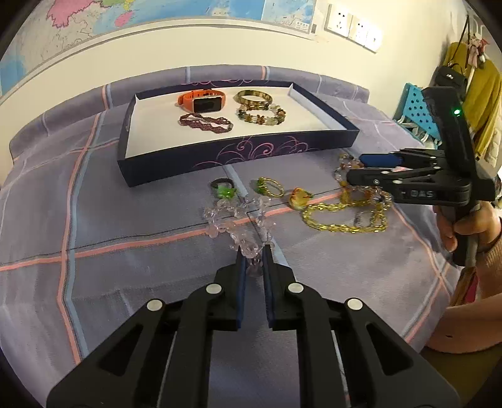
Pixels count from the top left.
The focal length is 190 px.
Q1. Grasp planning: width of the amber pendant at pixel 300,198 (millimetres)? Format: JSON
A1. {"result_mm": 19}

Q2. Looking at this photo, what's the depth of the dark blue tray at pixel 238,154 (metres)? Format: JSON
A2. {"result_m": 0.183}

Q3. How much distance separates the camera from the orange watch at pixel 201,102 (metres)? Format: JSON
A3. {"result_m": 0.235}

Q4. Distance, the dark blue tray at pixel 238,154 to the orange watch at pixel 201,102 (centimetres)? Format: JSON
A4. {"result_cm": 12.0}

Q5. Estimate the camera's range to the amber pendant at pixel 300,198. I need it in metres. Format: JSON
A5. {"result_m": 0.162}

